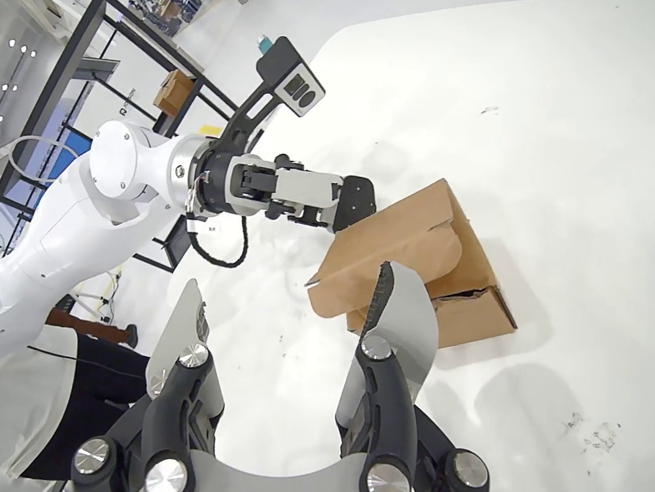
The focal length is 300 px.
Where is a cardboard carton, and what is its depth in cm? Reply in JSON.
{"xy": [173, 94], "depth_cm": 112.4}
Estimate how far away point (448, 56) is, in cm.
31.9
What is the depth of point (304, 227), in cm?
39.1
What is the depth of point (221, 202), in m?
0.274
